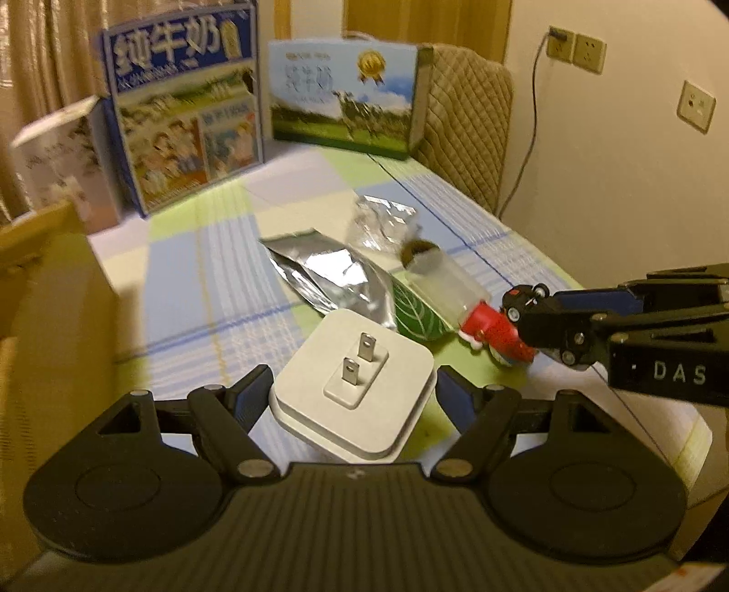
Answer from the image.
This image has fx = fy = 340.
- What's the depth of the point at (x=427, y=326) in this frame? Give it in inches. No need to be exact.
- ~11 inches.
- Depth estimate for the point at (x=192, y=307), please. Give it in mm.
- ~310 millimeters.
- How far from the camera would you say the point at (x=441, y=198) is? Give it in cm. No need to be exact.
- ~47 centimeters.
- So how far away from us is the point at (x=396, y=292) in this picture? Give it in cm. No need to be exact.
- ~28 centimeters.
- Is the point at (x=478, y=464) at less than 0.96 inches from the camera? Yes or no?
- No.
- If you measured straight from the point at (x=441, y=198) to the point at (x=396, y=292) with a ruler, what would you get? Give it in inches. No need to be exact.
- ~10 inches.
